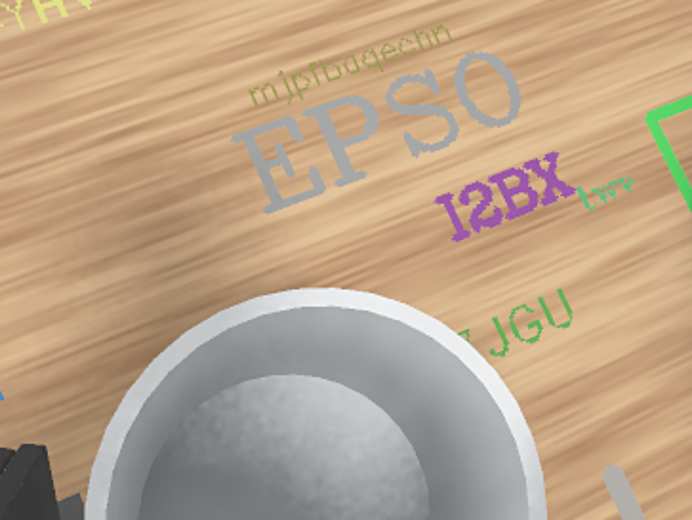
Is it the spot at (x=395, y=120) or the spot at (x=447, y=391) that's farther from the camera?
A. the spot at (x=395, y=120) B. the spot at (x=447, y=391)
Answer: A. the spot at (x=395, y=120)
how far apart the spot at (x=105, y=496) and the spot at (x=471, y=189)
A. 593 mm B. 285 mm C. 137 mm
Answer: C. 137 mm
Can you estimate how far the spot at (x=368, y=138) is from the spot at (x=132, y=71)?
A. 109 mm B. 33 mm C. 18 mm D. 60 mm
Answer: D. 60 mm
